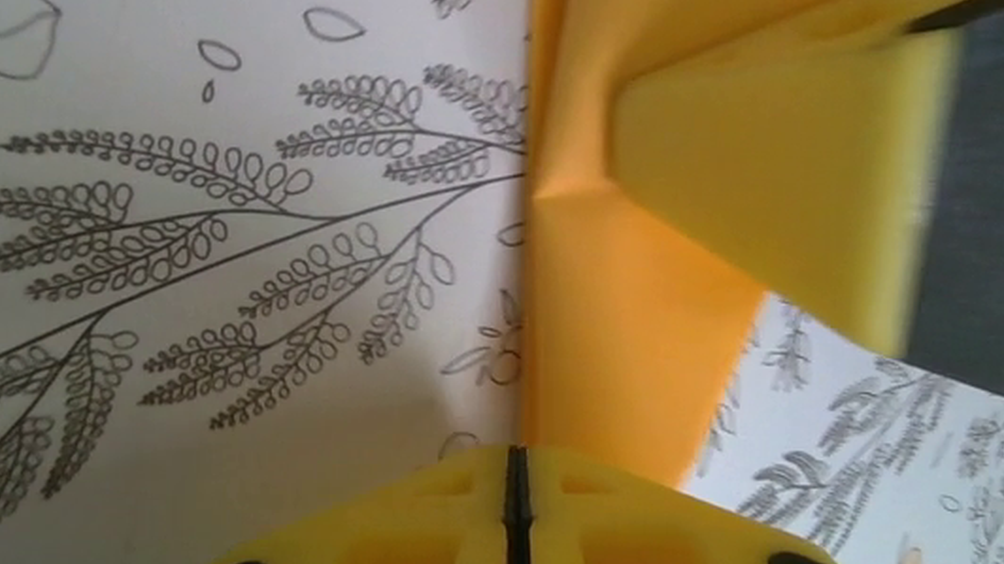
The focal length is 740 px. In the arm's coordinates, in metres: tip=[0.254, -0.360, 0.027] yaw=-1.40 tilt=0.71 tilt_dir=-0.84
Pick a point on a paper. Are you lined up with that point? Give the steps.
Paper: at (631, 321)
Spot straight below the gripper: (476, 452)
Error right in the image ~ 0.020 m
Error up in the image ~ 0.018 m
Image right, in the arm's axes = (cos(yaw), sin(yaw)) = (cos(-1.40), sin(-1.40)) = (0.170, -0.985)
Image up, in the arm's axes = (-sin(yaw), cos(yaw)) = (0.985, 0.170)
Move = error right * image right + error up * image up = 0.020 * (0.170, -0.985) + 0.018 * (0.985, 0.170) = (0.021, -0.017) m
Goal = tip + move = (0.254, -0.360) + (0.021, -0.017) = (0.275, -0.377) m
Distance to move = sqrt(0.021**2 + (-0.017)**2) = 0.027 m
Lined up (within 0.02 m)? 0.027 >= 0.02, so no
